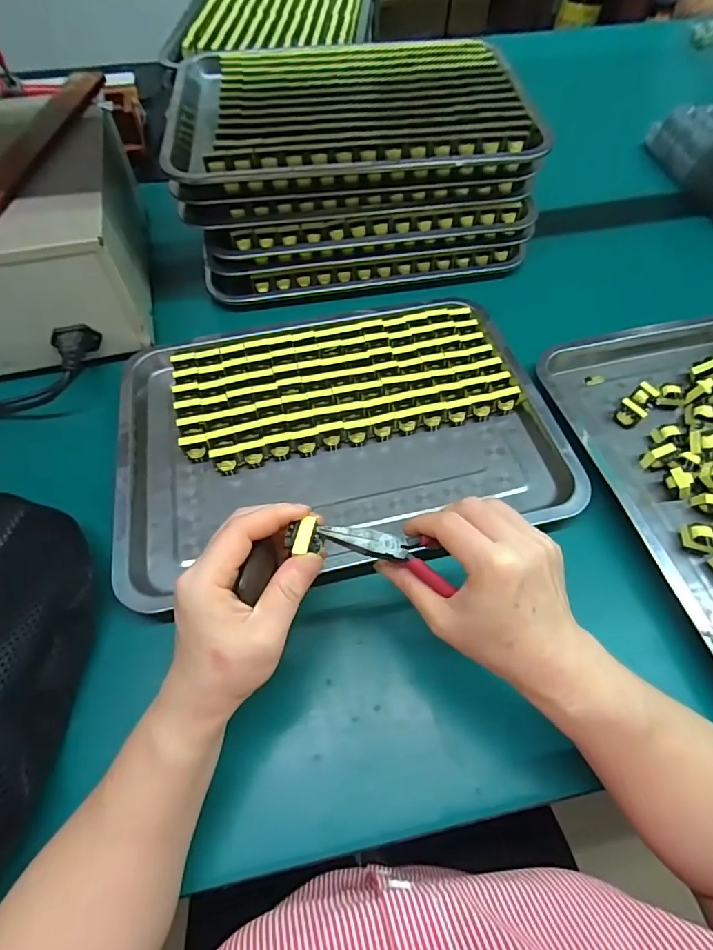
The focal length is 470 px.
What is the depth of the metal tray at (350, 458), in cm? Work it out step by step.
Edge pixels: (110, 577), (583, 466)
Physical span ≈ 45.7 cm
Span in the image = √((583 − 110)² + (577 − 466)²) = 486 px
Distance from the camera = focal length × physical span / span in the image = 470 × 45.7 / 486 = 44.2 cm
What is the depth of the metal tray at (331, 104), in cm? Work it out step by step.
Edge pixels: (161, 147), (539, 119)
Physical span ≈ 43.7 cm
Span in the image = √((539 − 161)² + (147 − 119)²) = 379 px
Distance from the camera = focal length × physical span / span in the image = 470 × 43.7 / 379 = 54.2 cm
